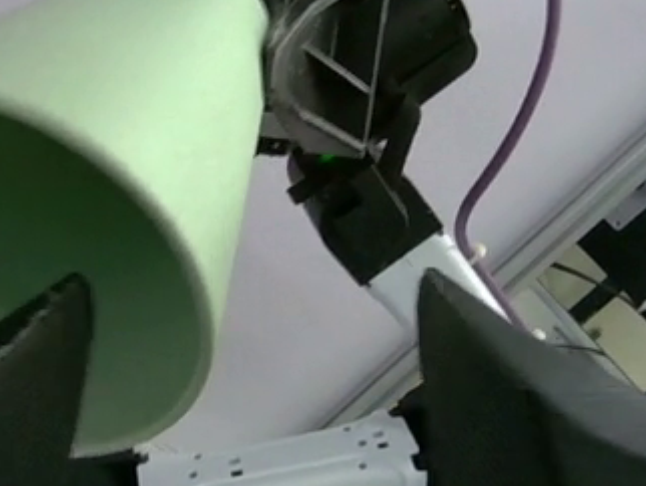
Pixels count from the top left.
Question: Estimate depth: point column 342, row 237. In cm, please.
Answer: 40.5 cm

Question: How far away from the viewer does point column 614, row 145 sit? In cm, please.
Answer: 82.5 cm

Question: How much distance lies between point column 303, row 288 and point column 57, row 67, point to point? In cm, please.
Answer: 71.3 cm

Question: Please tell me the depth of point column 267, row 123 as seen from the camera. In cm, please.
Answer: 26.1 cm

